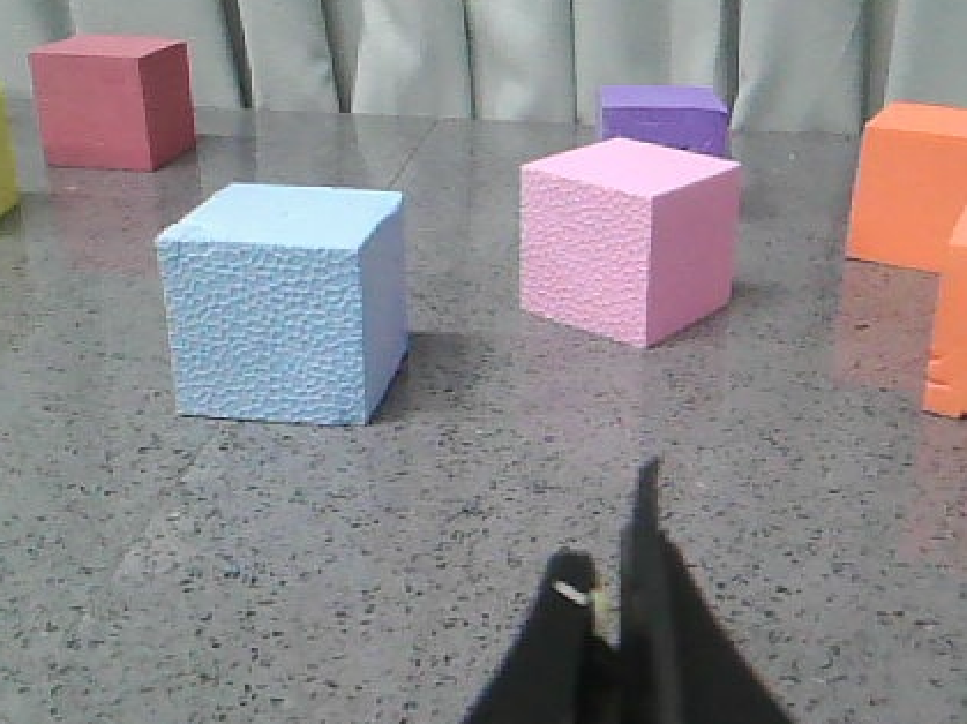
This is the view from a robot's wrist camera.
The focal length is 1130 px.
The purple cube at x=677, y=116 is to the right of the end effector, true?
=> Yep
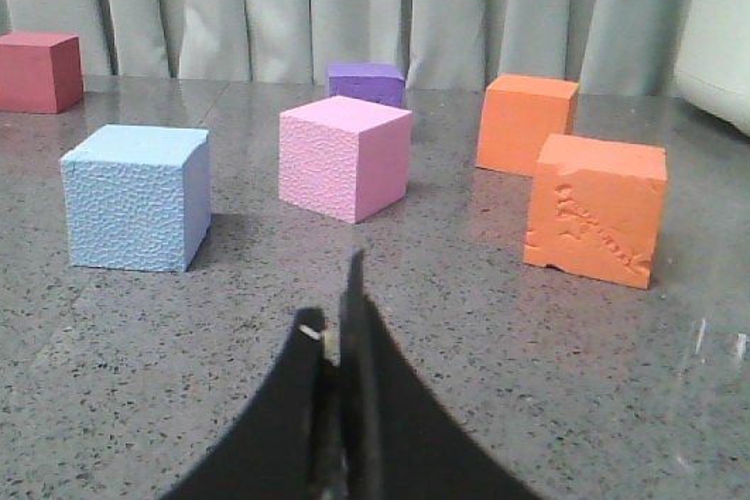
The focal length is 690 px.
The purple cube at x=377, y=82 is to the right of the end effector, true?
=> Yep
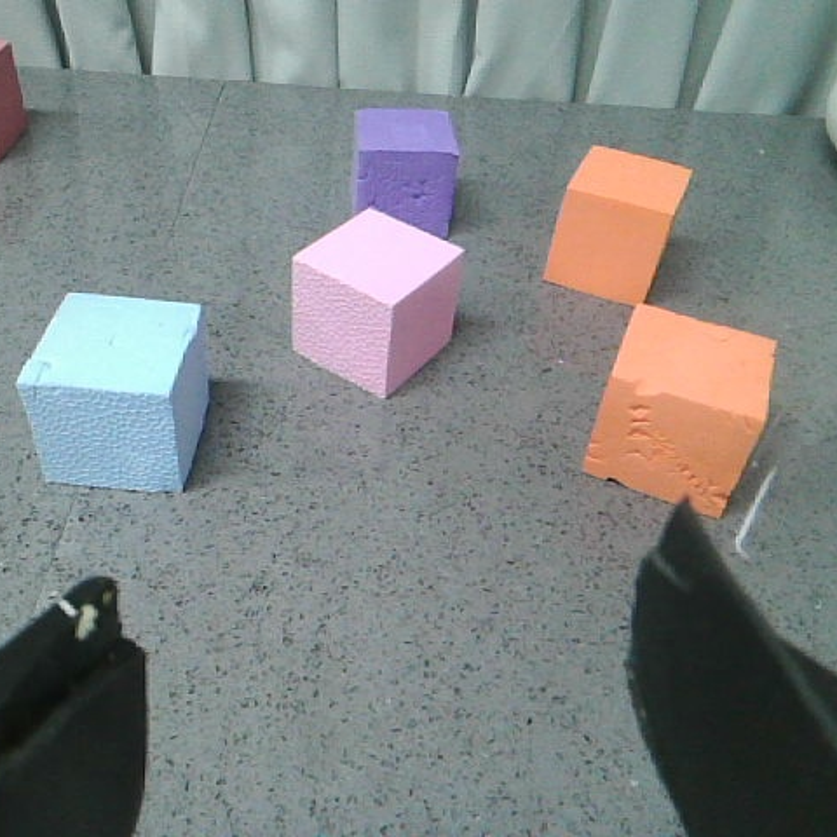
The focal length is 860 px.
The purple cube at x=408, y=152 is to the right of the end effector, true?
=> Yep
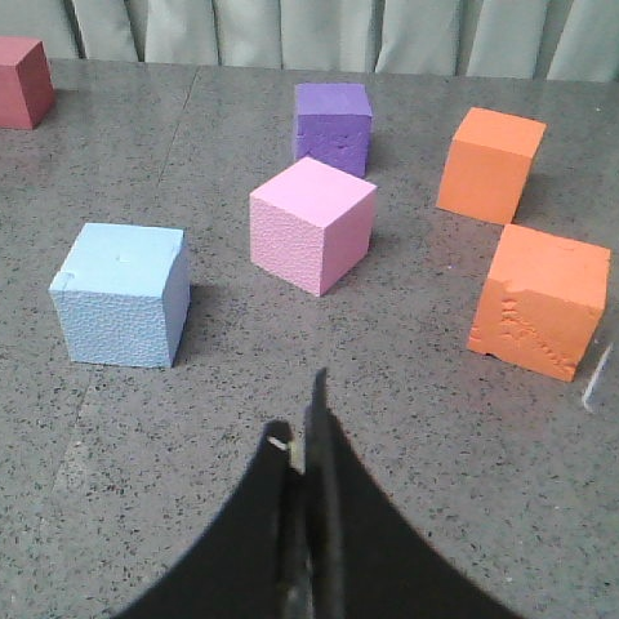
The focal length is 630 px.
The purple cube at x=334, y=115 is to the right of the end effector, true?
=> Yep
